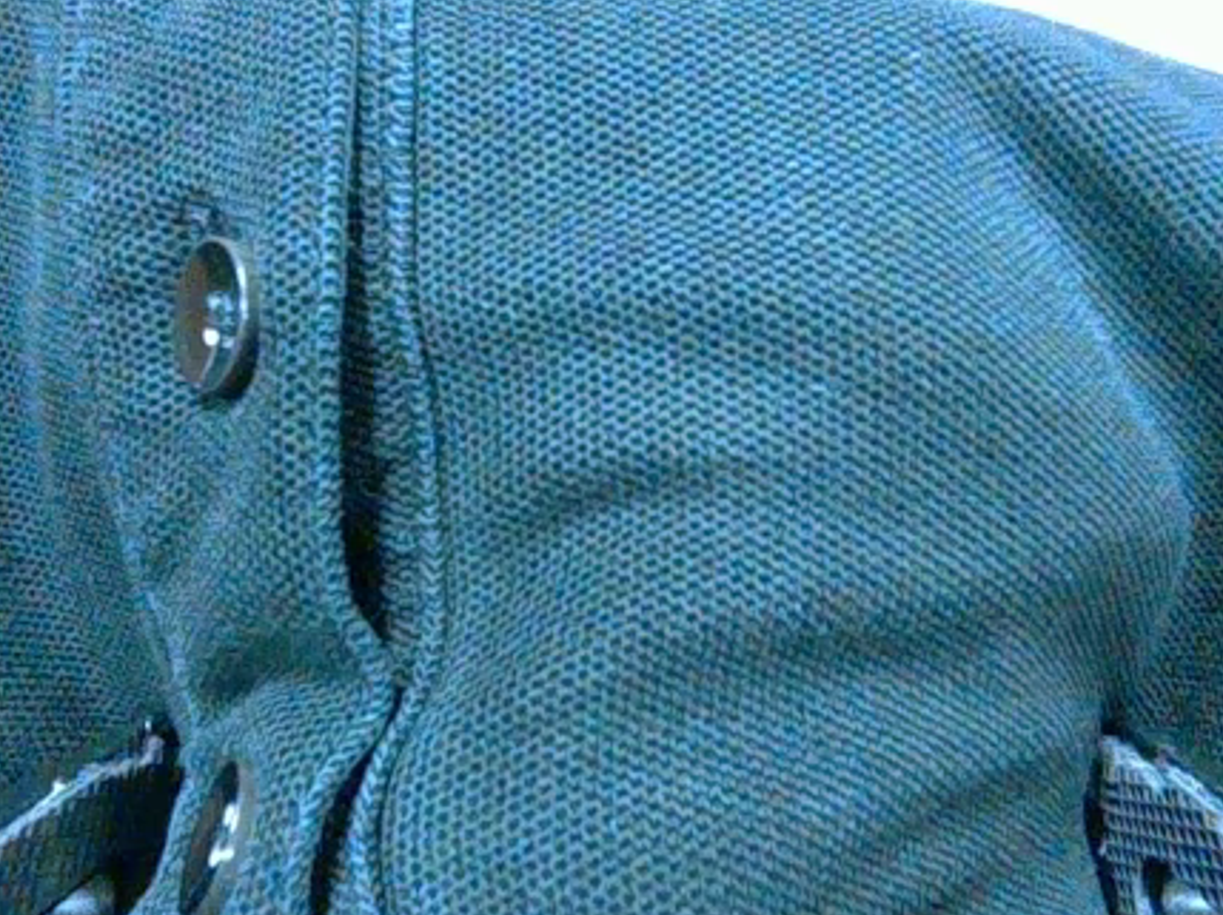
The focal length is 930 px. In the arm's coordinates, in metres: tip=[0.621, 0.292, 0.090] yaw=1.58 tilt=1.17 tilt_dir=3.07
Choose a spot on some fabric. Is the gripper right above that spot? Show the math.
Fabric: pixel (865, 423)
Going straight down, the gripper lands at: (639, 769)
Gap right in the picture: about 0.009 m
Gap up in the picture: about 0.012 m
Picture right, in the arm's axes = (cos(yaw), sin(yaw)) = (cos(1.58), sin(1.58)) = (-0.009, 1.000)
Picture up, in the arm's axes = (-sin(yaw), cos(yaw)) = (-1.000, -0.009)
Move = gap right * picture right + gap up * picture up = 0.009 * (-0.009, 1.000) + 0.012 * (-1.000, -0.009) = (-0.012, 0.009) m
Goal = tip + move = (0.621, 0.292) + (-0.012, 0.009) = (0.609, 0.301) m
Length of the move = sqrt((-0.012)^2 + 0.009^2) = 0.015 m
Lined up (within 0.02 m)? 0.015 < 0.02, so yes
